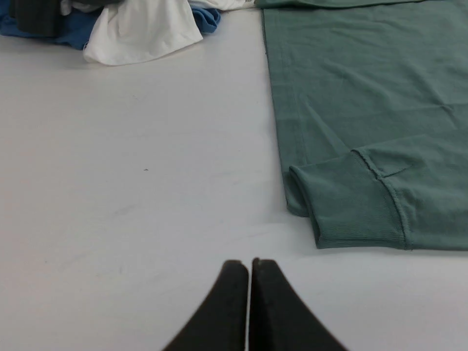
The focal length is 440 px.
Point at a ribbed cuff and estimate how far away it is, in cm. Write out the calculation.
Pixel: (352, 208)
Edges: (311, 221), (389, 192)
Span in pixels = sqrt((389 - 311)^2 + (221 - 192)^2) = 83 px
Real span: about 6.0 cm
Distance from the camera = focal length * real span / span in pixels = 440 * 6.0 / 83 = 31.8 cm
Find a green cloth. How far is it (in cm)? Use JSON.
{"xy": [410, 81], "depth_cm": 43.8}
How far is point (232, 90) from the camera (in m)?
0.464
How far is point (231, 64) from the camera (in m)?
0.514
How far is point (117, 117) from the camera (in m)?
0.434
